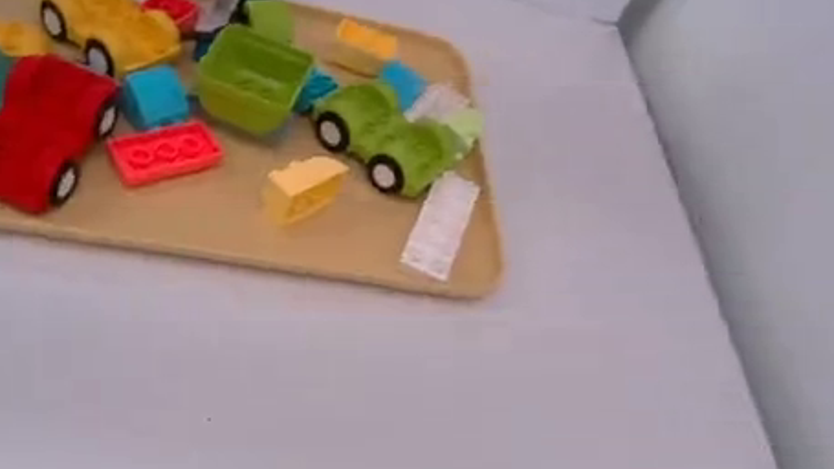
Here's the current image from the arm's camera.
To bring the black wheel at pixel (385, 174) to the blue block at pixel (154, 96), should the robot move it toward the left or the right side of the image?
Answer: left
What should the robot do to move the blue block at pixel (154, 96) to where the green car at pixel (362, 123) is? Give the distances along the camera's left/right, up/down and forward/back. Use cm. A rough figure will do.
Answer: 13 right, 1 down and 4 forward
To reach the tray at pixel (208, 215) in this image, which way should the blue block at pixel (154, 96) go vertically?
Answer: down
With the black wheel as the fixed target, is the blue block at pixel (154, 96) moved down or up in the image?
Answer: down
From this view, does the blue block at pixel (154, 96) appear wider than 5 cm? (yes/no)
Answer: No
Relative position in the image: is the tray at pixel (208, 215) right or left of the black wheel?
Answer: left
